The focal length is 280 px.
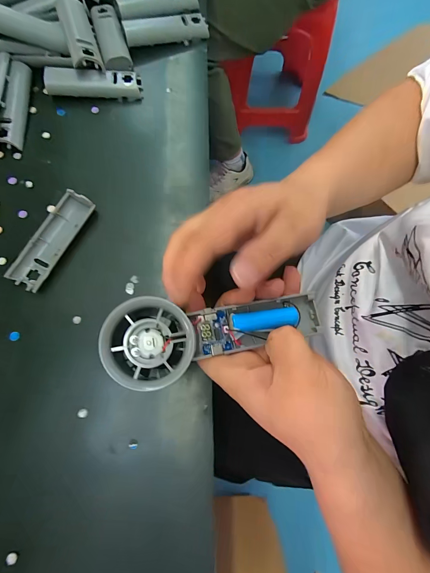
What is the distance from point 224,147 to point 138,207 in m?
0.844

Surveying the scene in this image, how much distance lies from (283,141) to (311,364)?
4.448ft

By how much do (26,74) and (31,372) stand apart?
338 millimetres

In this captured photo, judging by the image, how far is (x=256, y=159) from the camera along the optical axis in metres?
1.257

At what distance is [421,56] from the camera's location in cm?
91.5

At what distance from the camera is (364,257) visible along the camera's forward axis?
31.6 cm

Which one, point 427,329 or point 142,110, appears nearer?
point 427,329

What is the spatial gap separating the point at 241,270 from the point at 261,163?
3.999 ft

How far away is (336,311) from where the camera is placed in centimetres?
32.0

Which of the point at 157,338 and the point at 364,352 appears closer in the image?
the point at 157,338

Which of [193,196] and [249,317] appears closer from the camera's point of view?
[249,317]

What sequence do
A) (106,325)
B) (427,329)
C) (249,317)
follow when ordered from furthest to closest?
(427,329) → (249,317) → (106,325)

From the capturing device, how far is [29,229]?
0.967 ft

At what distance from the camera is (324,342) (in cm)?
32.1

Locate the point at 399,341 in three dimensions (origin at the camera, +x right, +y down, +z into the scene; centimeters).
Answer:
(16.6, 5.0, 25.7)

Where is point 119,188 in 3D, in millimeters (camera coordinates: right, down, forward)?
(-106, -108, 317)

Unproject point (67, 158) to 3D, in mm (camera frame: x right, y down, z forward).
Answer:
(-168, -145, 325)

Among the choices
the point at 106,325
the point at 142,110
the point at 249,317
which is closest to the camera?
the point at 106,325

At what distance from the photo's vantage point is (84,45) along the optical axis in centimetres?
32.2

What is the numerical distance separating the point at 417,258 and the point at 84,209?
0.308 metres

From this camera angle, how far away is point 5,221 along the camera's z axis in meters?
0.296

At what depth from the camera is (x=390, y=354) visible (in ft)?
0.856

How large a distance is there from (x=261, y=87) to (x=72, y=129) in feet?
4.653
